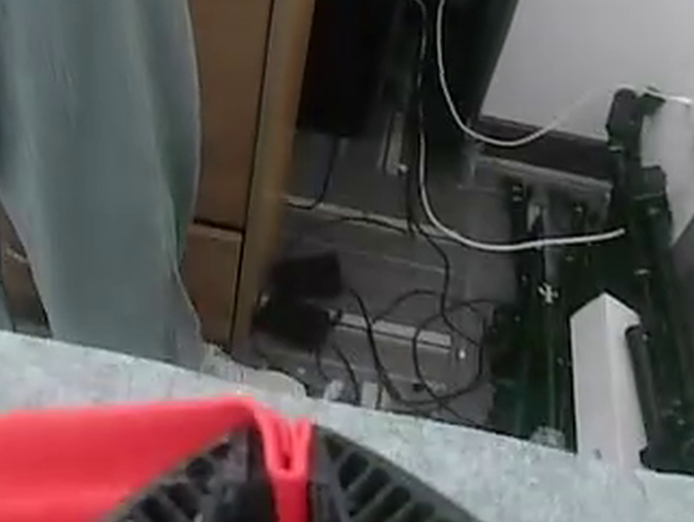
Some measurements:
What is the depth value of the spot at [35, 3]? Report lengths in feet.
~2.2 feet
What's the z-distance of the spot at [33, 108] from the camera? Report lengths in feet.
~2.4 feet
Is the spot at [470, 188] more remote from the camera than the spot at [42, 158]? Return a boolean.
true
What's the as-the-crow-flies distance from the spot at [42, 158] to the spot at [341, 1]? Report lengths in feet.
~2.5 feet
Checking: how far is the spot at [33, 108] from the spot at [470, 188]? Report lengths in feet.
~3.2 feet
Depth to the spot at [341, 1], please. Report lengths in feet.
~4.7 feet
